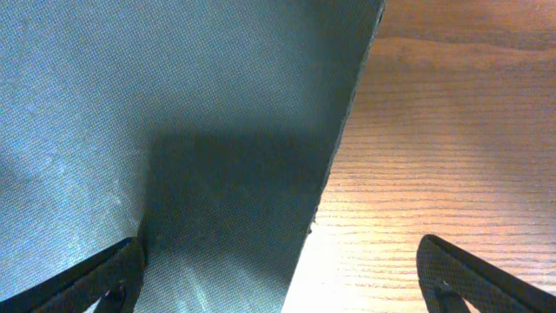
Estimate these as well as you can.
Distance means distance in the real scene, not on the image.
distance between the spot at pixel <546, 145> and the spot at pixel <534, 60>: 2.1 in
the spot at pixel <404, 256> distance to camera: 7.0 in
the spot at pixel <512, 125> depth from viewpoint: 6.9 in
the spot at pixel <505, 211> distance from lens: 7.0 in
